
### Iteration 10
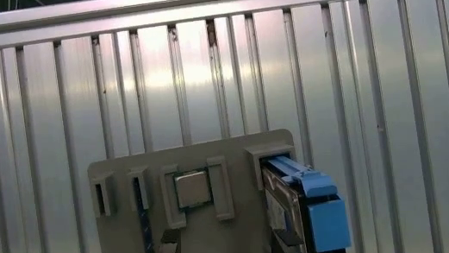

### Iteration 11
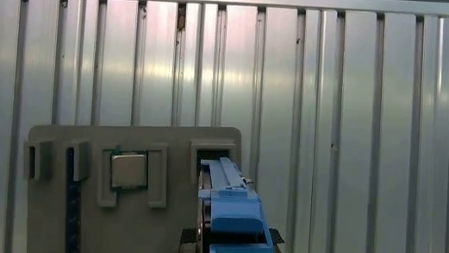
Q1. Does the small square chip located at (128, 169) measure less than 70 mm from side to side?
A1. Yes.

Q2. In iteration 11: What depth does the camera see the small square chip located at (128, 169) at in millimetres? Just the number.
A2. 321

